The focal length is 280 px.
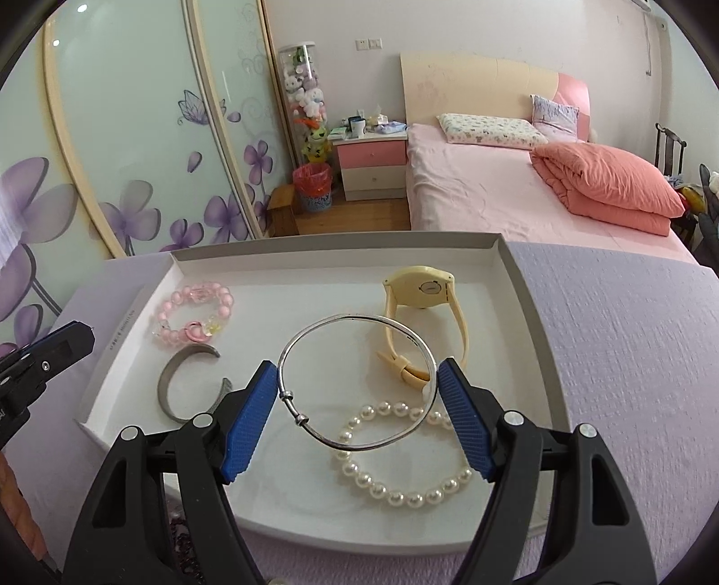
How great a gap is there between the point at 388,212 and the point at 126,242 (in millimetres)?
1447

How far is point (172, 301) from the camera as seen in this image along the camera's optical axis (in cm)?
22.8

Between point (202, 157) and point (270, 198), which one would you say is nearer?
point (202, 157)

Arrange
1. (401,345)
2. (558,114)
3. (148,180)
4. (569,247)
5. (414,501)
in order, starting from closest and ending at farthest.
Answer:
(414,501)
(401,345)
(569,247)
(148,180)
(558,114)

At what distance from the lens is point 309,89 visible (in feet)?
4.733

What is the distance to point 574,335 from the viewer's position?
16.2 cm

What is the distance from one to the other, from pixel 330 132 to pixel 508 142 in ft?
3.925

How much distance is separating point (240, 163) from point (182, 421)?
4.841ft

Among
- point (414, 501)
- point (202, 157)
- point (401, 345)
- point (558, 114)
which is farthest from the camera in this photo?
point (558, 114)

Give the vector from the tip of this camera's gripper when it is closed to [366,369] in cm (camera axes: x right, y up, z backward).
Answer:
(0.3, -1.2, -4.0)

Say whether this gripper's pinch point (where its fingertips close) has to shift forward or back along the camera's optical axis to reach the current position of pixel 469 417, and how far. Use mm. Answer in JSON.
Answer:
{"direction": "back", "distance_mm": 49}

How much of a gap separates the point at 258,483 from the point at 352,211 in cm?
176.2

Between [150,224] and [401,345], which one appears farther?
[150,224]

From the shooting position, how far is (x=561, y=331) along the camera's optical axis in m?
0.167

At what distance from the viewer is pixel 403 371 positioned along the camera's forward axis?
0.144 m

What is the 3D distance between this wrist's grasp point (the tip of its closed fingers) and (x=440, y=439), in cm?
6.1

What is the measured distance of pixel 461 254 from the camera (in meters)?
0.216

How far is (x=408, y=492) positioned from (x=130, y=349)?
25.4 cm

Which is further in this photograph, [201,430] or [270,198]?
[270,198]

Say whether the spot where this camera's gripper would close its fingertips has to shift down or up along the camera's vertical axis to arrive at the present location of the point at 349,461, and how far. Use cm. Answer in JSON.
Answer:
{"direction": "down", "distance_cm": 5.0}

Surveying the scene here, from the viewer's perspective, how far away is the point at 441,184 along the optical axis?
1002mm

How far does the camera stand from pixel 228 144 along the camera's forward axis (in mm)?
1130

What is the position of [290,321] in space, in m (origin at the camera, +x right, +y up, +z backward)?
(-0.052, -0.022, -0.205)

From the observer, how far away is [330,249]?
23.2cm

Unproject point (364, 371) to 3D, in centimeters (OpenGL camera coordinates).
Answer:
(0.3, -4.9, -16.9)

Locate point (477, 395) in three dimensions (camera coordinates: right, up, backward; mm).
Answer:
(41, -36, -86)

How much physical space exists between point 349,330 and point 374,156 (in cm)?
167.9
